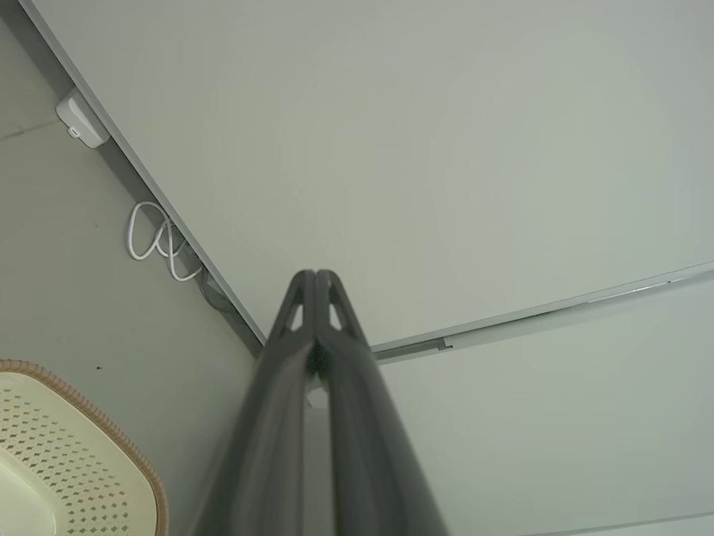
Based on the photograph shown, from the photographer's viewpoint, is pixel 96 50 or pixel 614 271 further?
pixel 614 271

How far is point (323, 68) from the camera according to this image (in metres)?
0.580

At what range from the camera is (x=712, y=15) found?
53.8cm

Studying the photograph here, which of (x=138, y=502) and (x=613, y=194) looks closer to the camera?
(x=138, y=502)

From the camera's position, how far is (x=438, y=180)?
69.2 centimetres

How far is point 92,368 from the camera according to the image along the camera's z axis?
544 mm

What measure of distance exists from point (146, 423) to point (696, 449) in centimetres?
149.3

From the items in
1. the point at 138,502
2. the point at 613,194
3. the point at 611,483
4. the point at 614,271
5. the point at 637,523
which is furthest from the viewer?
the point at 637,523

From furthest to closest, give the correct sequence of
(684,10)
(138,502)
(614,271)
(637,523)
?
(637,523) → (614,271) → (684,10) → (138,502)

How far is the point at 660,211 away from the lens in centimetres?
72.5

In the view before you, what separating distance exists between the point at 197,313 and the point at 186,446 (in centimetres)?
27.6

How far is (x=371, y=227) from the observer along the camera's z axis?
748 mm

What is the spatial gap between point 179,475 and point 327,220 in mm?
540

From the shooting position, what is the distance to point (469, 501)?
4.514 ft

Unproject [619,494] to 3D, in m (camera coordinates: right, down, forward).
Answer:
(0.886, 0.765, 1.316)

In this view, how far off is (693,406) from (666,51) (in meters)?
0.941

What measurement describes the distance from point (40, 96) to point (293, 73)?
44.1 cm

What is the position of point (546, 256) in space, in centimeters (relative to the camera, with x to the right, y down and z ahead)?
(38.4, -2.3, 78.9)

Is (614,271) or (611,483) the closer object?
(614,271)

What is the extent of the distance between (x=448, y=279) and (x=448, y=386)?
35.3cm

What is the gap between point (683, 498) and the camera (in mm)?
1328

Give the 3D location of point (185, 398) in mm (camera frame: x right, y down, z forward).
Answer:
(-338, 258, 717)

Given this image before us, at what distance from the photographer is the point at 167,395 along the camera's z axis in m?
0.672
